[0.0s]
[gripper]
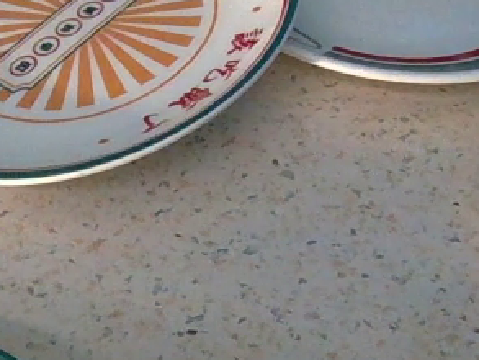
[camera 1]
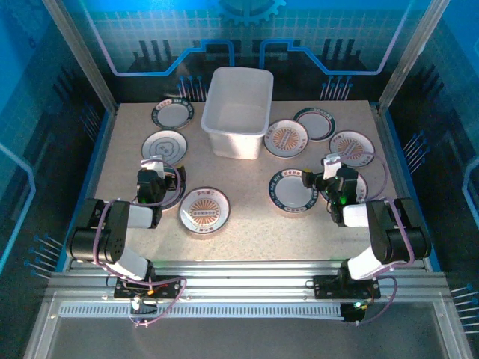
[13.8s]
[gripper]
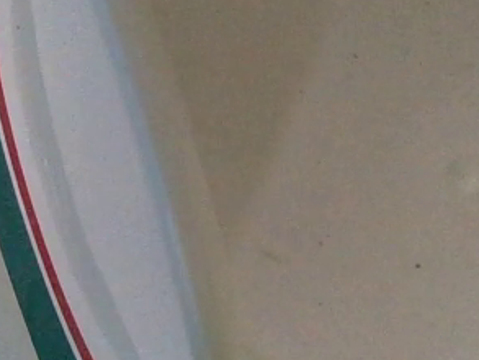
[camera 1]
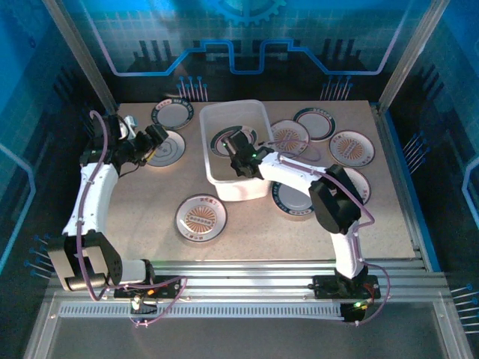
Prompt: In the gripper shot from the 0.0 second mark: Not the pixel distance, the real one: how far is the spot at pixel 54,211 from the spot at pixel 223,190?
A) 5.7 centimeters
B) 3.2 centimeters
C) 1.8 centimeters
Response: A) 5.7 centimeters

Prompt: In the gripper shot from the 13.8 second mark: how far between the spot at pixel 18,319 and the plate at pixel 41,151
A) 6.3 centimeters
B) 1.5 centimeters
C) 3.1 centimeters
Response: A) 6.3 centimeters

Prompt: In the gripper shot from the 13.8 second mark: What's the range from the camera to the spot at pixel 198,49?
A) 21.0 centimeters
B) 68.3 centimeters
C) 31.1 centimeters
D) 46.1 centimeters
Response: A) 21.0 centimeters

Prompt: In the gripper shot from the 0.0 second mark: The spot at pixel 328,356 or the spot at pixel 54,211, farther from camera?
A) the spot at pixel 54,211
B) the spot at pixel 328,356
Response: A) the spot at pixel 54,211

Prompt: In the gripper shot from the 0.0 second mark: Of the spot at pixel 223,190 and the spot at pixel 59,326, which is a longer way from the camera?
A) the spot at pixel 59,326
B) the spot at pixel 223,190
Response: B) the spot at pixel 223,190

